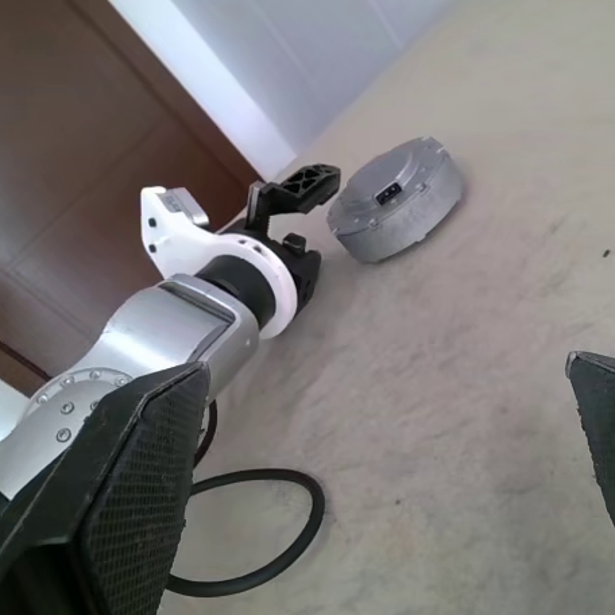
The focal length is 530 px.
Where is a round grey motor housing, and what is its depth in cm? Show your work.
Pixel: (394, 201)
Edges: (338, 239), (454, 162)
Span in pixels = √((454 - 338)² + (239 - 162)²) = 139 px
Actual span ≈ 8.4 cm
Distance = focal length × actual span / span in pixels = 530 × 8.4 / 139 = 32.0 cm
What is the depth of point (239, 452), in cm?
30.4
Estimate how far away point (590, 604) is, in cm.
13.7
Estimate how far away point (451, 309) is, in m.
0.263
